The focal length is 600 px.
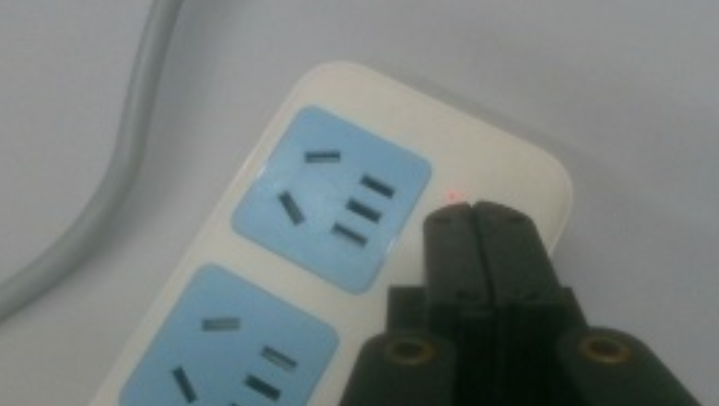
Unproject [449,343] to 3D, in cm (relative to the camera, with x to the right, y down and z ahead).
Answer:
(1.1, 1.7, 7.3)

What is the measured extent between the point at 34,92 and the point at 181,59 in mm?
43

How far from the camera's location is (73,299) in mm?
164

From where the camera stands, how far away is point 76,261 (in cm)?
16.4

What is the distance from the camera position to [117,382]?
127mm

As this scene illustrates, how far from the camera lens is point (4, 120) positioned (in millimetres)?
182

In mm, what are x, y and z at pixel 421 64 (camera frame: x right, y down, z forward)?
(19, -41, 177)

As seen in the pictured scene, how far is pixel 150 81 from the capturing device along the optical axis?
17.0 cm

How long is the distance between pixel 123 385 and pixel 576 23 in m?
0.155

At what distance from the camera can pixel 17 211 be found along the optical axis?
0.568 ft

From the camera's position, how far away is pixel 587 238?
15.8 centimetres

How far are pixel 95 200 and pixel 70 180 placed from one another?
0.056 feet

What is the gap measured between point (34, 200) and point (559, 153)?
14.6 centimetres

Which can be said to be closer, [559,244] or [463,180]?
[463,180]

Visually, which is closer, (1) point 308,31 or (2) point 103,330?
(2) point 103,330

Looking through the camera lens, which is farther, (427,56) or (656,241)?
(427,56)

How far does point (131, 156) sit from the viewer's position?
0.165m

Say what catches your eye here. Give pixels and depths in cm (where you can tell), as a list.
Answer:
- power strip (291, 296): 12.9 cm
- cable (131, 142)
- small red light (457, 197): 13.4 cm
